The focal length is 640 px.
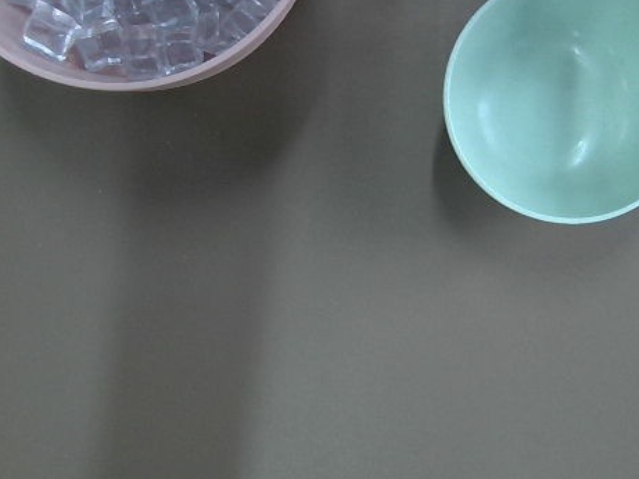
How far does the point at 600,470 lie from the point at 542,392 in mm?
60

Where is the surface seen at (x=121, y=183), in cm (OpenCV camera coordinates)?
(-12.3, -3.5, 40.4)

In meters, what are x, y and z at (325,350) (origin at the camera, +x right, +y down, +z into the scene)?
(0.004, 0.069, 0.399)

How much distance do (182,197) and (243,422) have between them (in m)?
0.145

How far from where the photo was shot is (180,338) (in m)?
0.404

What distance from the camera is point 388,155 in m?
0.395

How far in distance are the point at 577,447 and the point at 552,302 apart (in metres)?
0.091

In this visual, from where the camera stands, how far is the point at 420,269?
39.5 centimetres

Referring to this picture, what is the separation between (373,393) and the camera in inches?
15.68

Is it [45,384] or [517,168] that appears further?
[45,384]

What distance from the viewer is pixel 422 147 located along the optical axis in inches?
15.48

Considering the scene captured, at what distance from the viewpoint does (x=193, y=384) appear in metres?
0.404

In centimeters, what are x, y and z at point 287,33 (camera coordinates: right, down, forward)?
(-2.0, -12.8, 39.7)

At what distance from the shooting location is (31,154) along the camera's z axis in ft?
1.334

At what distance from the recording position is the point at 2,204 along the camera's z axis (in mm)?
408

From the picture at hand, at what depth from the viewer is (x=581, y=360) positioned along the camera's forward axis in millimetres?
390

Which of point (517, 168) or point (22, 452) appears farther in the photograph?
point (22, 452)

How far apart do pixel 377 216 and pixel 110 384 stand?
0.195m

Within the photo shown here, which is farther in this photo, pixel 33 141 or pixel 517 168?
pixel 33 141

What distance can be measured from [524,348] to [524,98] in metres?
0.153

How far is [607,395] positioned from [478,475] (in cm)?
9.4
